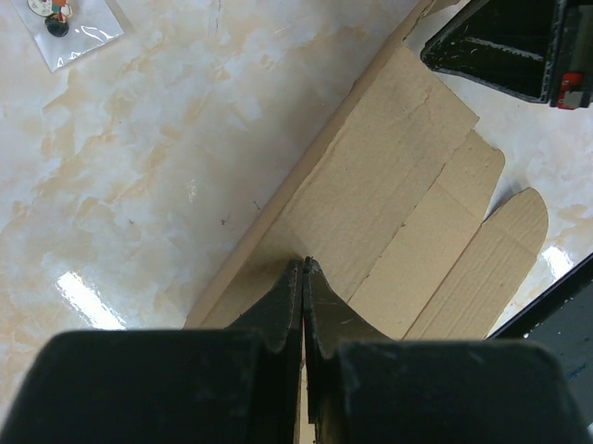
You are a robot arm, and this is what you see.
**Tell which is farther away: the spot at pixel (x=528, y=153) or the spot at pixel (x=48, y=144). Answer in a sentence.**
I think the spot at pixel (x=528, y=153).

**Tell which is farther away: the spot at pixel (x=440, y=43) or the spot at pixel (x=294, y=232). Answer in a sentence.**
I think the spot at pixel (x=440, y=43).

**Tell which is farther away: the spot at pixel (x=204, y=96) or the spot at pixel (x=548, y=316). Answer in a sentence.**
I think the spot at pixel (x=548, y=316).

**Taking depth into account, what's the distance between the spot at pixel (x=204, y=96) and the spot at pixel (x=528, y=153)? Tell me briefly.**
roughly 24.1 cm

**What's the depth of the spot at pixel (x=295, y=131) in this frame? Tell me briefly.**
Maybe 23.2 cm.

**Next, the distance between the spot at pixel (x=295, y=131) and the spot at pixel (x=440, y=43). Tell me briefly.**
Close to 10.0 cm.

